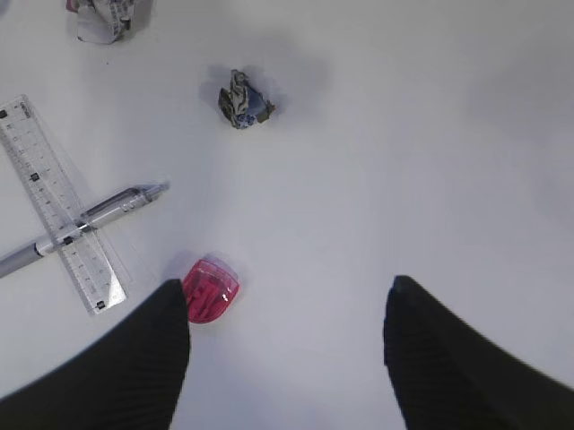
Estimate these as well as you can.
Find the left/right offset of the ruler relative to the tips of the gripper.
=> left 155 millimetres
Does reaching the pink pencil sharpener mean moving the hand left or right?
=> left
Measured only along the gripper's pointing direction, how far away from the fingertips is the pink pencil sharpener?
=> 157 millimetres
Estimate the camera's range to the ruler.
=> 312 millimetres
